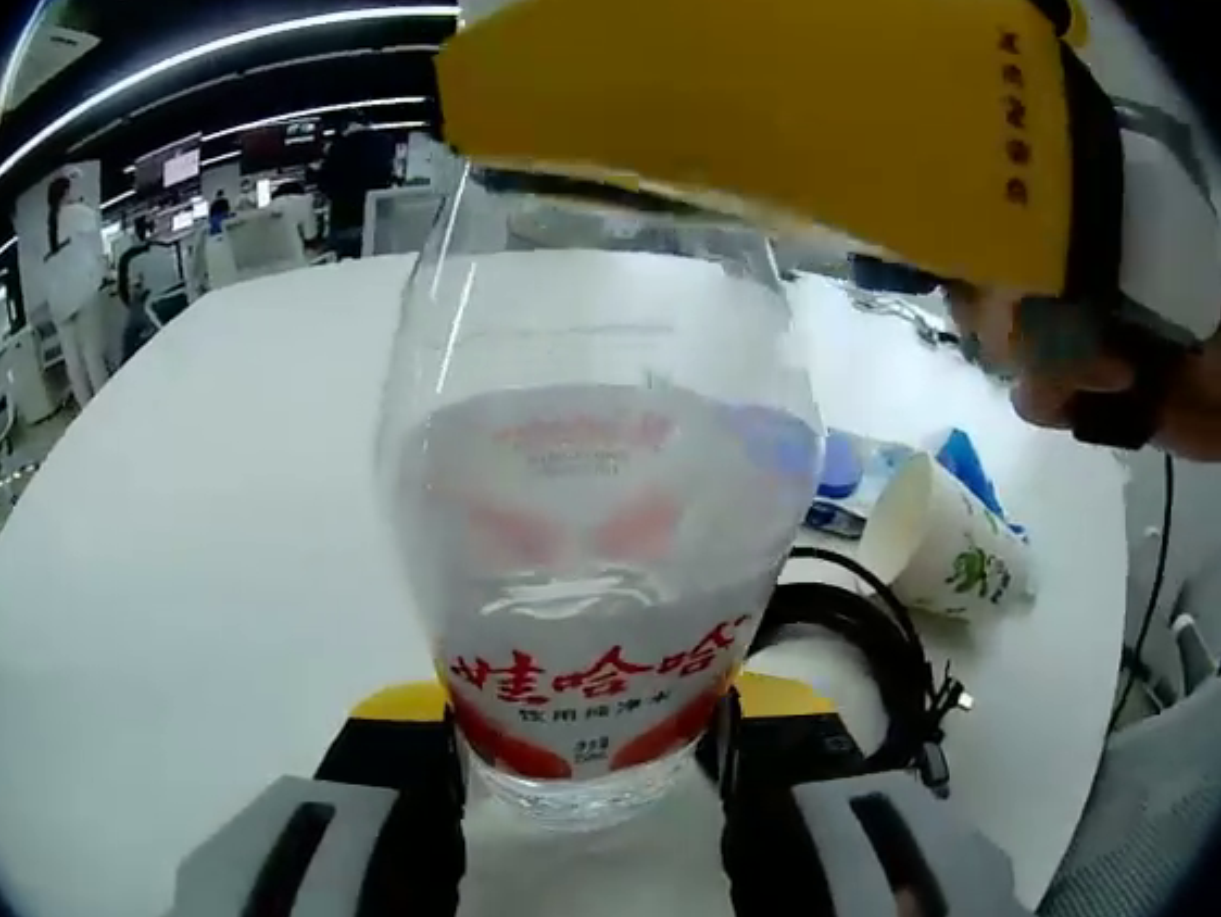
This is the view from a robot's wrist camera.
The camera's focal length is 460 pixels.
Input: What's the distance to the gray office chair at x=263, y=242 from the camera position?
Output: 172 centimetres
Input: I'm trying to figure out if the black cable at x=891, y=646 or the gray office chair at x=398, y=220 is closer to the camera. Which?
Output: the black cable
